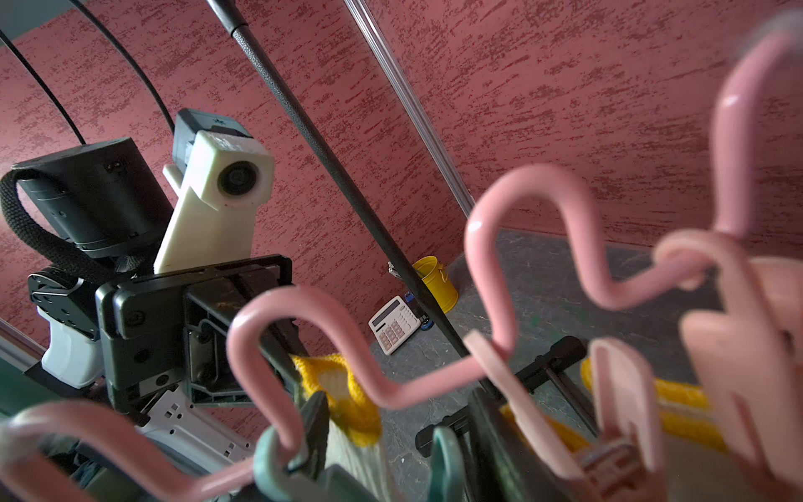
- Please say whether the teal clothespin at (447,482) lies to the right of the robot's hand.
A. Yes
B. No
- A
